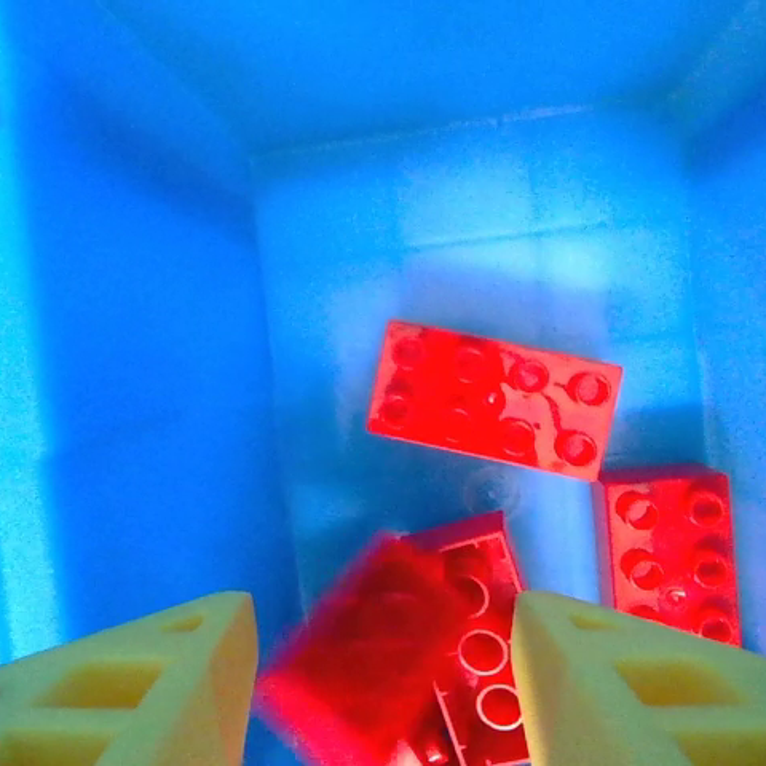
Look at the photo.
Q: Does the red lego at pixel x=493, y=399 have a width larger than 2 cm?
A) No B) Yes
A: B
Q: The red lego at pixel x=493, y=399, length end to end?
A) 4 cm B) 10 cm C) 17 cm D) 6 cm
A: D
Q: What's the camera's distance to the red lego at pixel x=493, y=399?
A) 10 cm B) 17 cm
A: B
